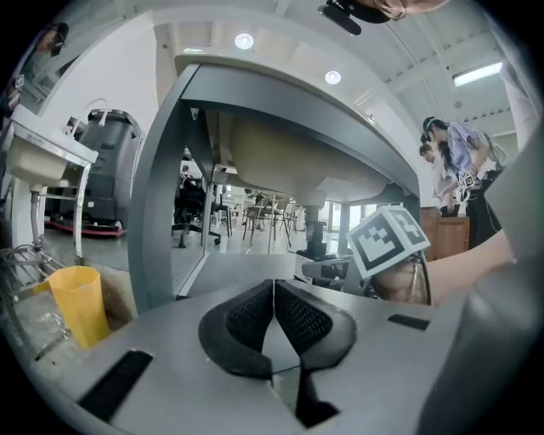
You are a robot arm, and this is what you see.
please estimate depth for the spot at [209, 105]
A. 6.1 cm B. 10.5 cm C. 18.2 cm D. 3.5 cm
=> B
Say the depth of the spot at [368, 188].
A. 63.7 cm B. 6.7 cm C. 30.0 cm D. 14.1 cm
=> C
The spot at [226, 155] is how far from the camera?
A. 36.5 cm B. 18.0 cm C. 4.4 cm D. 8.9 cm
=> A
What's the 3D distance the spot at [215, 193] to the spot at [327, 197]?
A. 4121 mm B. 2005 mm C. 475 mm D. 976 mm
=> D
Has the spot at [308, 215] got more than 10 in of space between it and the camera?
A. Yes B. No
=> A
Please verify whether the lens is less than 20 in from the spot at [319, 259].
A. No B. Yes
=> B
